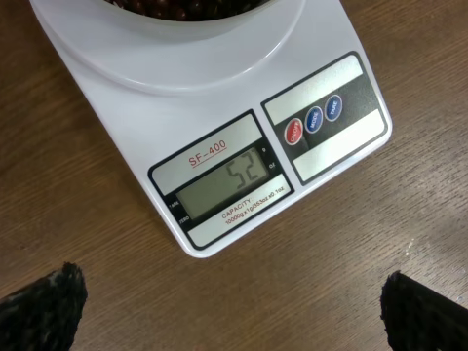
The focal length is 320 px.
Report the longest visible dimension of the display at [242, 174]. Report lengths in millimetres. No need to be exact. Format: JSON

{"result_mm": 51}

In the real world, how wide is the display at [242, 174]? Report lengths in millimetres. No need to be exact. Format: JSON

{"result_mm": 18}

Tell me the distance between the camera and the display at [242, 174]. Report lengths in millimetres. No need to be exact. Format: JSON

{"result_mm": 181}

